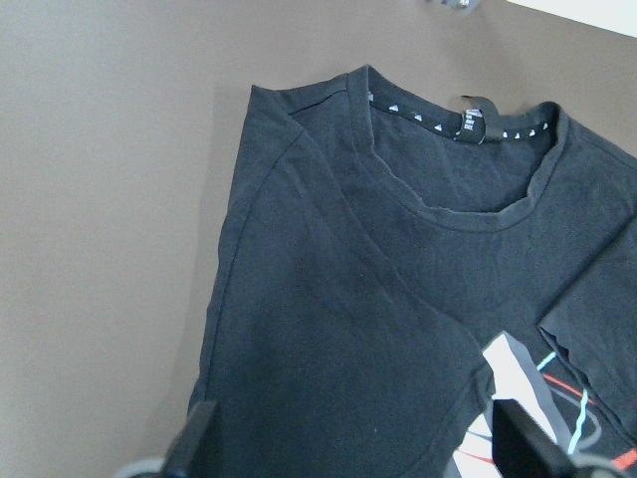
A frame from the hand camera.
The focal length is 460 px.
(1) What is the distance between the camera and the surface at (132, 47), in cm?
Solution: 32.3 cm
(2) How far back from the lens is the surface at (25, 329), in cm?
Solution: 24.1 cm
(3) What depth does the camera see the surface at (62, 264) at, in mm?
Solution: 259 mm
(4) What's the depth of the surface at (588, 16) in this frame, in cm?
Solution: 45.1 cm
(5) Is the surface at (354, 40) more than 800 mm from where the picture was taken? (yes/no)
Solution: No
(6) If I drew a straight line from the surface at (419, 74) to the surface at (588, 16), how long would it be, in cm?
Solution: 20.7 cm
